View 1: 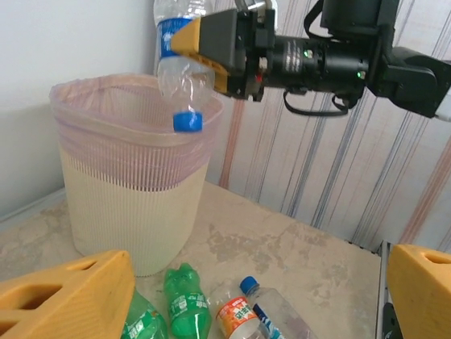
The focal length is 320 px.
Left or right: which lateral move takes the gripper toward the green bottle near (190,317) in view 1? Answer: Left.
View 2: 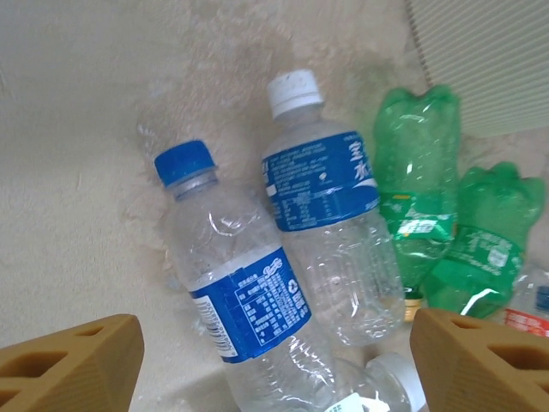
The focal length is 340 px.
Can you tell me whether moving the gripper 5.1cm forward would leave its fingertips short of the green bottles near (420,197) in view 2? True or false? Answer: True.
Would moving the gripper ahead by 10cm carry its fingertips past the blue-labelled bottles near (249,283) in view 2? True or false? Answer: True.
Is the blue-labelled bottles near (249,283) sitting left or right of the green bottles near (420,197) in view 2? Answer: Left.
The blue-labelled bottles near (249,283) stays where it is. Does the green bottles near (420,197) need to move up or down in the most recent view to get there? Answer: Down.
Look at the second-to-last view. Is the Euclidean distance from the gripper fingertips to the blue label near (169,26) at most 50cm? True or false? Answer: True.
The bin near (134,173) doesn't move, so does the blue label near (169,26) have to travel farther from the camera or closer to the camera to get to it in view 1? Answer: Farther.
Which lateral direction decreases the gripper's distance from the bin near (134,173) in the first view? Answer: Left.
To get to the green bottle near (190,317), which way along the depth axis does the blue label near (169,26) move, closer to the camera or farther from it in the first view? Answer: Farther.
